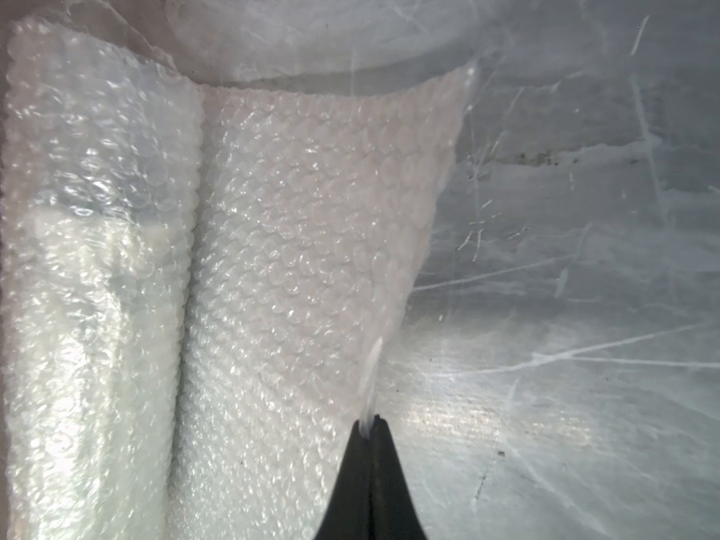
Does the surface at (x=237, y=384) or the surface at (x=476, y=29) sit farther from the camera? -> The surface at (x=237, y=384)
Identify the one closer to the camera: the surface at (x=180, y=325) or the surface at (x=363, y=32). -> The surface at (x=363, y=32)
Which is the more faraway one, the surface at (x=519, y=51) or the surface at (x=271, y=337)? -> The surface at (x=271, y=337)
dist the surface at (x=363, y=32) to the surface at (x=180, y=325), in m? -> Around 0.158 meters
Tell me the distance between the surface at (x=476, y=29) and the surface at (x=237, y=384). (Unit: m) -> Around 0.182 meters
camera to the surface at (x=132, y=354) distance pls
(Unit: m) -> Around 0.143 meters
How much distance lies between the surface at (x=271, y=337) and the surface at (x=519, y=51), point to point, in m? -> Around 0.153 meters
